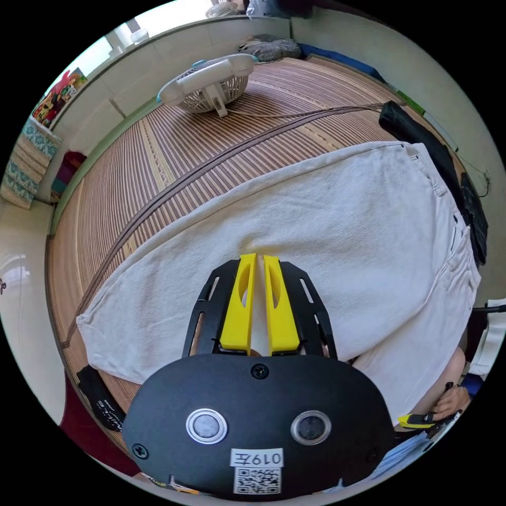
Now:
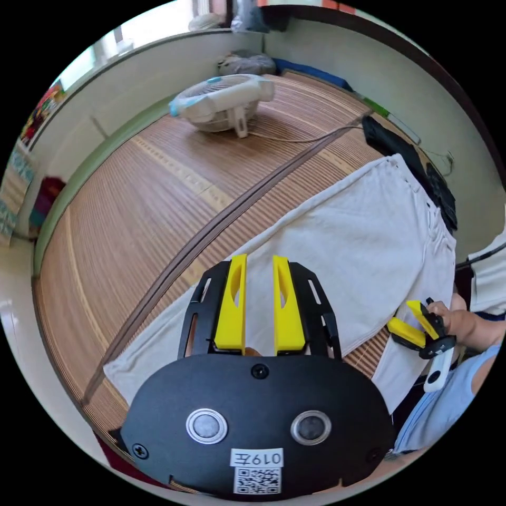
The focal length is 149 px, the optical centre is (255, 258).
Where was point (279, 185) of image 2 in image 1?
[228, 162]
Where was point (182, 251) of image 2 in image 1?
[130, 225]
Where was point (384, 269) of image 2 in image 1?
[346, 291]
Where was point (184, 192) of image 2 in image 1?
[149, 172]
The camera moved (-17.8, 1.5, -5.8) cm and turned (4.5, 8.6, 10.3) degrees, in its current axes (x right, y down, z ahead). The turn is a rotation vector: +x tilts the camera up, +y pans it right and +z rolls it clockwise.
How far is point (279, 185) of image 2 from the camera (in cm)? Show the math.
Match in image 1: (228, 162)
Lens distortion: too large to triangulate
Depth by eye: about 31.7 cm
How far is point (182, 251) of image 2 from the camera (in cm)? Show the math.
Match in image 1: (130, 225)
Lens distortion: too large to triangulate
Depth by eye: about 27.5 cm
